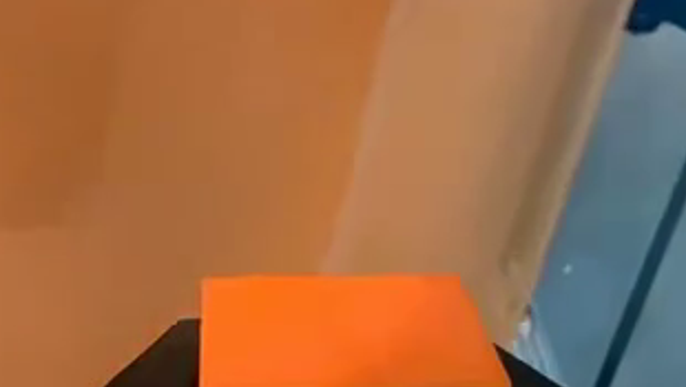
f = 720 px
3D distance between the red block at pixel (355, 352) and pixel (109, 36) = 11.9 centimeters
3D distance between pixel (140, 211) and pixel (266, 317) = 11.4 centimeters
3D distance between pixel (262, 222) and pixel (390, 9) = 6.9 centimeters
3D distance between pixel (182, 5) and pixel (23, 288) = 8.1 centimeters
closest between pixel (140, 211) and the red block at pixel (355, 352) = the red block at pixel (355, 352)
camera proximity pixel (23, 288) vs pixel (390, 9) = pixel (23, 288)
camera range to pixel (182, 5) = 17.3 centimeters
